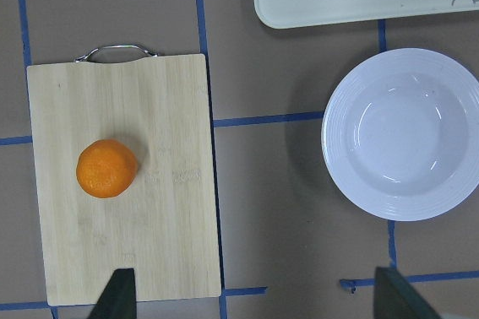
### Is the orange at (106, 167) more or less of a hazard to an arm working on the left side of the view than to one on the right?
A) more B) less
A) more

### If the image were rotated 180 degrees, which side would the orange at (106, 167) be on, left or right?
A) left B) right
B) right

